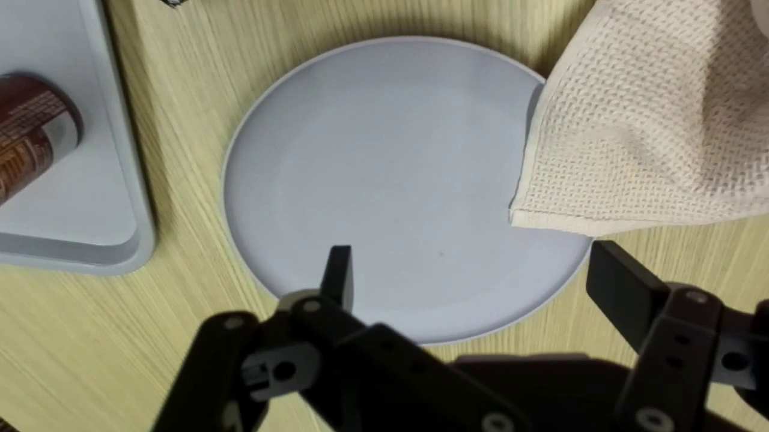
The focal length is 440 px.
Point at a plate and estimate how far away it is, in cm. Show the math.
Position in the image: (390, 168)
Opposite edges: (234, 243), (521, 159)
Size in the image = sqrt((521 - 234)^2 + (243 - 159)^2) = 299 px
Real size ≈ 21.7 cm
Depth = focal length * real size / size in the image = 440 * 21.7 / 299 = 31.9 cm
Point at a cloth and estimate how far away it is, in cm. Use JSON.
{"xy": [649, 131], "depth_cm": 23.1}
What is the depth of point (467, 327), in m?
0.385
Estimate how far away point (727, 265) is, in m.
0.341
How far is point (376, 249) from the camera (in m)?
0.345
